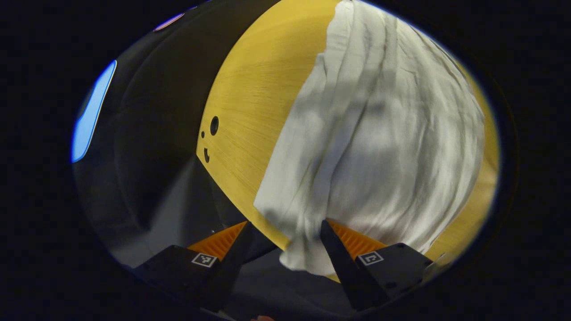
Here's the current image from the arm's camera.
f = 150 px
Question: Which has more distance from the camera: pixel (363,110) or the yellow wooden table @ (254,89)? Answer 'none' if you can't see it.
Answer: The yellow wooden table @ (254,89).

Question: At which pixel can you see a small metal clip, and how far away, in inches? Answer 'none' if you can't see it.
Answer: none

